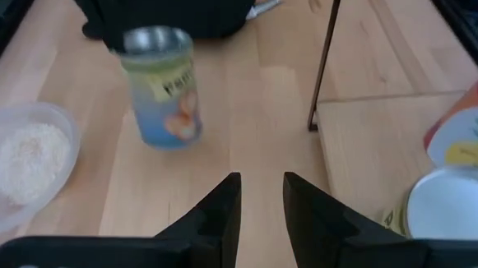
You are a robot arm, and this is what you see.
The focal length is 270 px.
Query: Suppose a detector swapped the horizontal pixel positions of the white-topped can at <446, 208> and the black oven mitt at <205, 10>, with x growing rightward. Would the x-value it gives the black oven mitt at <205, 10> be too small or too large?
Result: too large
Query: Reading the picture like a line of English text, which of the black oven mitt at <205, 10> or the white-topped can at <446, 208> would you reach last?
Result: the white-topped can
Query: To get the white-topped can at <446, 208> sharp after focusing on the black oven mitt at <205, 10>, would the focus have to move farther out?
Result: no
